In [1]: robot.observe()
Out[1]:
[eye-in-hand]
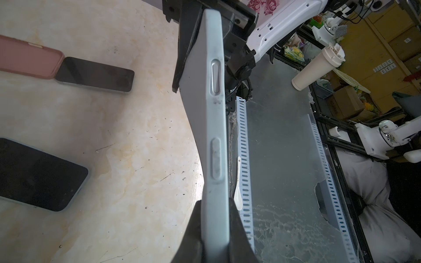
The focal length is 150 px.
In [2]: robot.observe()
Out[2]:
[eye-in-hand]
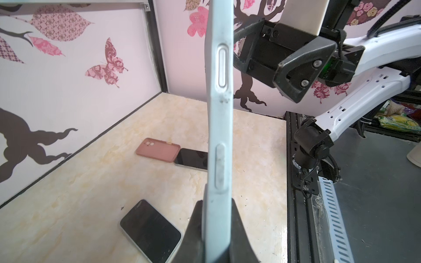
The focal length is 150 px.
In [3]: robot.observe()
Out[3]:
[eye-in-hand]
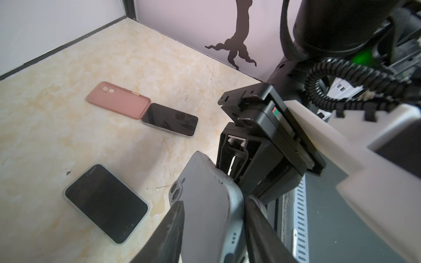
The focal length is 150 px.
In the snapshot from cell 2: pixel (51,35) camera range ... 44.5 cm
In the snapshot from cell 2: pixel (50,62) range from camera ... 45.6 cm
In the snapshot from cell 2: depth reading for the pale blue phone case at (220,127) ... 6.2 cm
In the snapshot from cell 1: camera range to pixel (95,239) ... 24.6 cm
